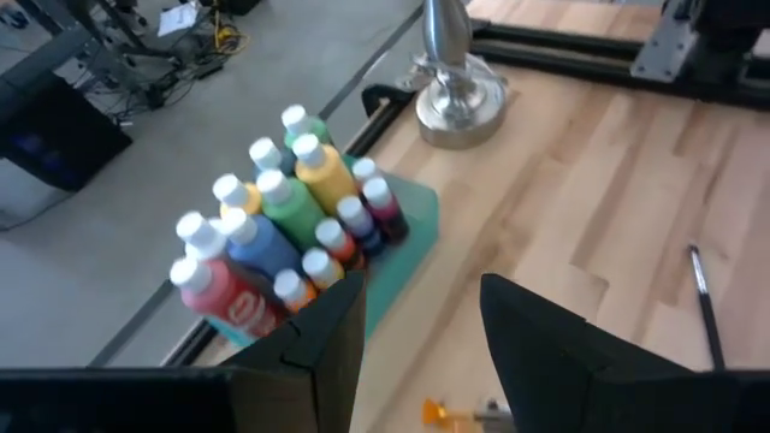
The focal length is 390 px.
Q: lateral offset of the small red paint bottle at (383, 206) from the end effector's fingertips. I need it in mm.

Left: 17 millimeters

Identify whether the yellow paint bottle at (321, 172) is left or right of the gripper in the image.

Left

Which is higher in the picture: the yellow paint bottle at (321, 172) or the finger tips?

The yellow paint bottle at (321, 172)

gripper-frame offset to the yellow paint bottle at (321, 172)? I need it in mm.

Left: 80 millimeters / down: 36 millimeters / forward: 298 millimeters

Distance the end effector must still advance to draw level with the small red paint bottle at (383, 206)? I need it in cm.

31 centimeters

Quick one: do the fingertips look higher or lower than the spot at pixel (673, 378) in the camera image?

Higher

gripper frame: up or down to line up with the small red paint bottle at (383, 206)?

Down

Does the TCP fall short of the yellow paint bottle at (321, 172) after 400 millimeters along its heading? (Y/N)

N

